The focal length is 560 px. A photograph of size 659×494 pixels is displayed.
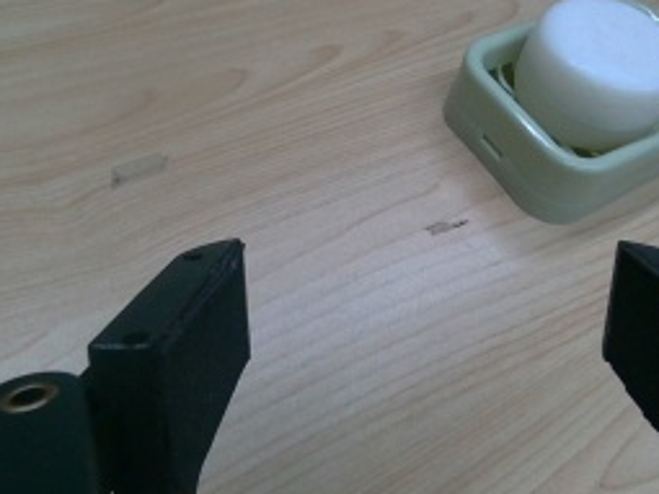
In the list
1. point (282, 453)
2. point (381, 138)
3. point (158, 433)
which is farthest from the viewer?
point (381, 138)

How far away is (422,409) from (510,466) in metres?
0.034

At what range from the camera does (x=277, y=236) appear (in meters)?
0.218

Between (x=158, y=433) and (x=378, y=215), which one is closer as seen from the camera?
(x=158, y=433)

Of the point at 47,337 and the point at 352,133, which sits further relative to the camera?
the point at 352,133

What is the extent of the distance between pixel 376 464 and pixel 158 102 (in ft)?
0.571

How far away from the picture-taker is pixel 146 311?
2.97 inches

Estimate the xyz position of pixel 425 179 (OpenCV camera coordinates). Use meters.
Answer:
(0.042, -0.029, 0.240)

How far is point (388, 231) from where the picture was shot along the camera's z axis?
8.81 inches

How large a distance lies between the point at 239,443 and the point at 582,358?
0.126 metres

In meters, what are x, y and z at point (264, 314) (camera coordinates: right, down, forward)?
(-0.022, 0.024, 0.201)

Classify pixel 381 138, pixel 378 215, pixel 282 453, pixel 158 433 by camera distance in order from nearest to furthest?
1. pixel 158 433
2. pixel 282 453
3. pixel 378 215
4. pixel 381 138

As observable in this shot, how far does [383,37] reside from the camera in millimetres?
288

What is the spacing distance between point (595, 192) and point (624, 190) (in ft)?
0.094

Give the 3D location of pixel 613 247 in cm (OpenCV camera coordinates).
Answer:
(12.1, 0.0, 22.9)

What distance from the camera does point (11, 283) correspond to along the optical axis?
19.9 cm

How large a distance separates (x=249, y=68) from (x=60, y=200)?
0.338ft

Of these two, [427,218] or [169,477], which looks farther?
[427,218]

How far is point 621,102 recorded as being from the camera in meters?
0.210

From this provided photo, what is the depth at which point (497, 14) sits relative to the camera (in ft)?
1.012

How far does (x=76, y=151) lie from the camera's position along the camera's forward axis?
0.231m

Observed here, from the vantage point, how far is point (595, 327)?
0.683 ft

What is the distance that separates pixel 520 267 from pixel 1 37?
248 mm
